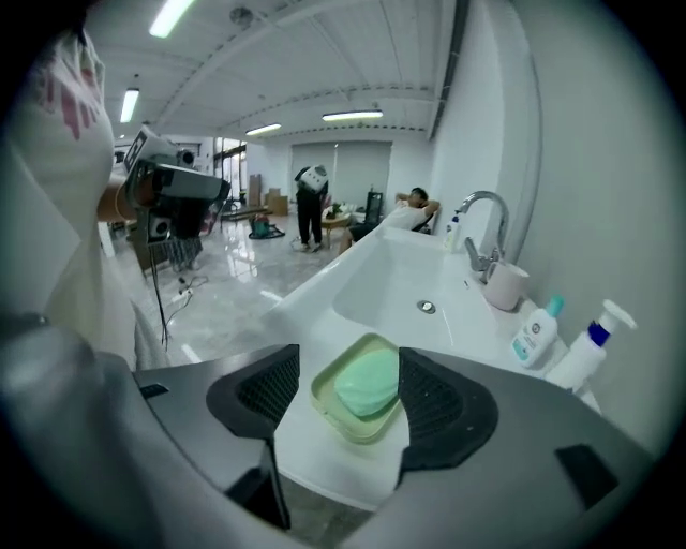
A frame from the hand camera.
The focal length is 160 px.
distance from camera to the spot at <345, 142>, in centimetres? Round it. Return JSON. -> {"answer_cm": 398}
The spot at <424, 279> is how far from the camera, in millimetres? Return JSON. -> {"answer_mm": 651}
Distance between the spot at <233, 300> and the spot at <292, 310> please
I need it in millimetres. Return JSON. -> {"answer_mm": 1546}
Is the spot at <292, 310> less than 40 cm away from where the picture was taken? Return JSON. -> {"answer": true}
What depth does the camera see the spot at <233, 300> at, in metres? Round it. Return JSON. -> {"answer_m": 1.40}
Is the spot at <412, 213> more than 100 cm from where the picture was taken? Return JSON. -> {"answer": true}
